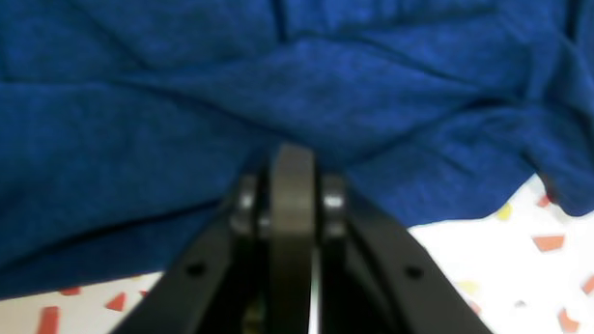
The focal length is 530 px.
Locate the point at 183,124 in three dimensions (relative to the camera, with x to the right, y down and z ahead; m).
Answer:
(-0.042, -0.015, 0.198)

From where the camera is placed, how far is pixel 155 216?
0.200 meters

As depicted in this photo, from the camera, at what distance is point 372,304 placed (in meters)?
0.081

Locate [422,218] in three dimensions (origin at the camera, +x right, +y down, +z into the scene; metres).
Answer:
(0.049, 0.021, 0.206)

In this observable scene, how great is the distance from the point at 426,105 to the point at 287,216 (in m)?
0.128

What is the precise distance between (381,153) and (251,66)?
0.058 meters

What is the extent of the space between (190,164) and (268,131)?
3.1cm

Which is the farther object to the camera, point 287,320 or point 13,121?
point 13,121

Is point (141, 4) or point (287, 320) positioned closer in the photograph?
point (287, 320)

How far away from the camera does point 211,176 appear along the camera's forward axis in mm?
198

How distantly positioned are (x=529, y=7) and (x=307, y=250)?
0.166 meters

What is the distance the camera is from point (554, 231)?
0.218 m

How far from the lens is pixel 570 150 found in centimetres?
20.7

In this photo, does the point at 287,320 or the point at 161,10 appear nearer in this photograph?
the point at 287,320

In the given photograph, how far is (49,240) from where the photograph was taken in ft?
0.641

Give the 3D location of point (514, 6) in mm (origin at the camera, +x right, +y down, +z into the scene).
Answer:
(83, -61, 211)

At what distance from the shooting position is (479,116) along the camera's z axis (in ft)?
0.676

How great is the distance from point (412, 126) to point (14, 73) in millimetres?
148

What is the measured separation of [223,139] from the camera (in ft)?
0.656

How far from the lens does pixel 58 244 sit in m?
0.199

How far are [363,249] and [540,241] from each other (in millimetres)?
156
